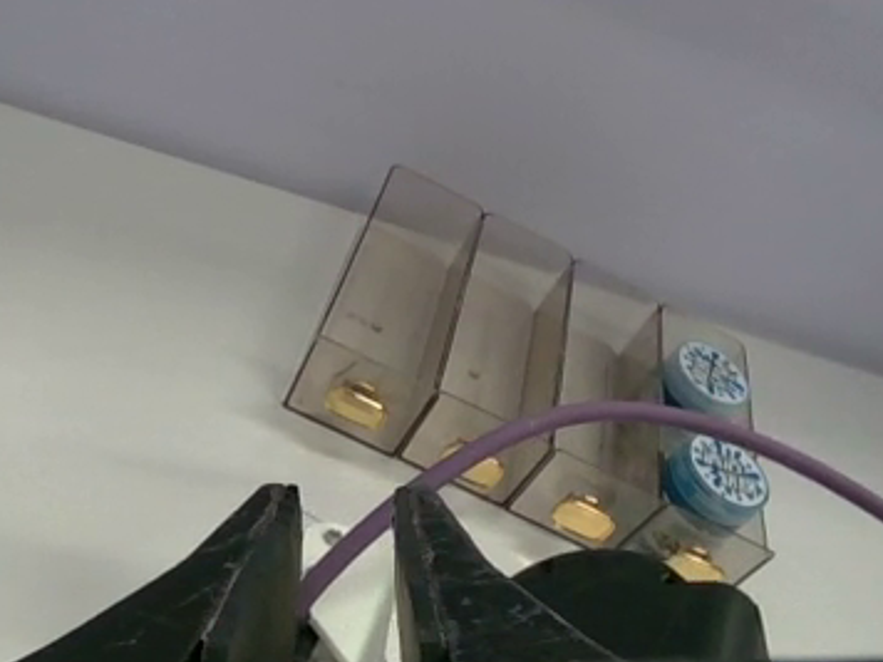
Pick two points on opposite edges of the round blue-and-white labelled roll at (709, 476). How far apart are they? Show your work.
True size ≈ 6.8 cm
Edge pixels: (668, 456), (766, 505)
Size in pixels = √((766 - 668)² + (505 - 456)²) = 110 px
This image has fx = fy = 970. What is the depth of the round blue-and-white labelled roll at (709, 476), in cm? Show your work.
Depth = focal length · true size / size in pixels = 970 · 6.8 / 110 = 60.0 cm
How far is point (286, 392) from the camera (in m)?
0.609
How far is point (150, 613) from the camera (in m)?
0.092
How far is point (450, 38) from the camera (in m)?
0.689
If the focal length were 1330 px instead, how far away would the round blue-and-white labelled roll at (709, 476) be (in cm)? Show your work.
Depth = focal length · true size / size in pixels = 1330 · 6.8 / 110 = 82.2 cm
